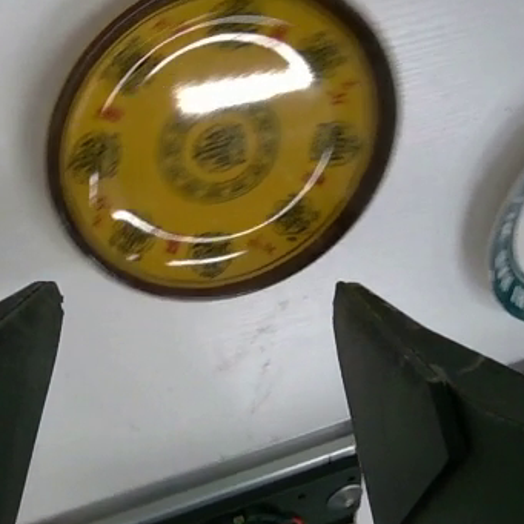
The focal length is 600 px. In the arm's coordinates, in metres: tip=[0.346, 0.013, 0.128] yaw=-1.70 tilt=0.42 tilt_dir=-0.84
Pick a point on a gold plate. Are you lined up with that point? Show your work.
Gold plate: at (223, 122)
Spot straight below the gripper: (125, 125)
Offset right in the picture ~ 0.041 m
Offset up in the picture ~ -0.005 m
Picture right, in the arm's axes = (cos(yaw), sin(yaw)) = (cos(-1.70), sin(-1.70)) = (-0.129, -0.992)
Picture up, in the arm's axes = (-sin(yaw), cos(yaw)) = (0.992, -0.129)
Move = offset right * picture right + offset up * picture up = 0.041 * (-0.129, -0.992) + (-0.005) * (0.992, -0.129) = (-0.010, -0.040) m
New position = tip + move = (0.346, 0.013) + (-0.010, -0.040) = (0.336, -0.027) m
Length of the move = sqrt((-0.010)**2 + (-0.040)**2) = 0.041 m
Lined up (within 0.02 m)? 0.041 >= 0.02, so no
